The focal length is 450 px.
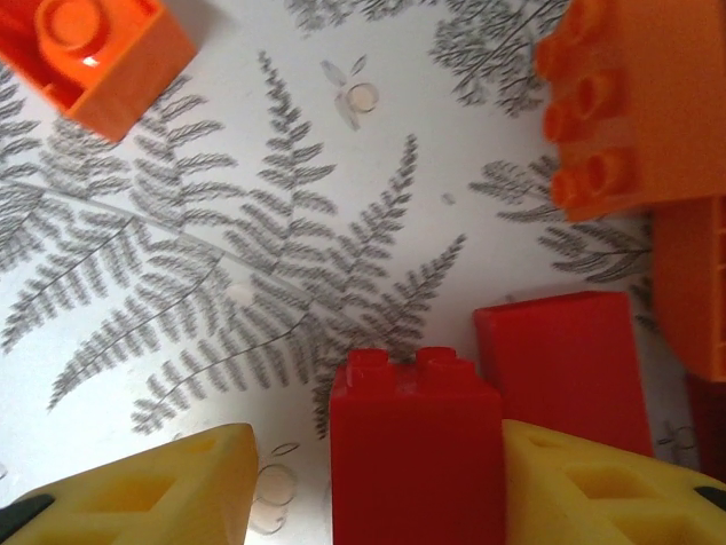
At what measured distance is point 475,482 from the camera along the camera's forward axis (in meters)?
0.079

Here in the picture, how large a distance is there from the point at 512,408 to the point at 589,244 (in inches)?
1.88

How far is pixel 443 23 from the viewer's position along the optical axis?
0.114 m

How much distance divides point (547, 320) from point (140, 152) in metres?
0.106

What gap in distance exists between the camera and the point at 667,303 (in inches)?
4.13

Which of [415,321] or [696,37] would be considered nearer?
[696,37]

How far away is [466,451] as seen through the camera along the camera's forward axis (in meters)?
0.079

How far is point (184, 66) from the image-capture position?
0.112 meters

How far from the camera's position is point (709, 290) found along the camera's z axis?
90 mm

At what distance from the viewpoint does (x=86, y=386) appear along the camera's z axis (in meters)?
0.111

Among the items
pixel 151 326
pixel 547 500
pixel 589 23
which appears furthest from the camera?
pixel 151 326

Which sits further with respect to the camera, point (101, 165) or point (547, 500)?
point (101, 165)

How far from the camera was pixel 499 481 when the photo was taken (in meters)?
0.082

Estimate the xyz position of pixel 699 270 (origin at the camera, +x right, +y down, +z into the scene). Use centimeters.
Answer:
(7.1, 0.0, 9.3)

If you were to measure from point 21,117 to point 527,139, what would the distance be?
0.128m

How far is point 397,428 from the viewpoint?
3.11 inches

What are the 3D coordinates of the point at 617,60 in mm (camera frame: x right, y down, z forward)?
(49, -41, 85)

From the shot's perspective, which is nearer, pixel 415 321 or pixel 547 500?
pixel 547 500

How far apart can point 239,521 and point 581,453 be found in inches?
2.45

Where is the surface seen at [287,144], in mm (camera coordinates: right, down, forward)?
(-19, -32, 113)

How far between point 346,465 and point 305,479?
0.039 metres

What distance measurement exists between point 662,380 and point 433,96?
3.70 inches

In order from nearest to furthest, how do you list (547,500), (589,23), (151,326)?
(547,500) → (589,23) → (151,326)
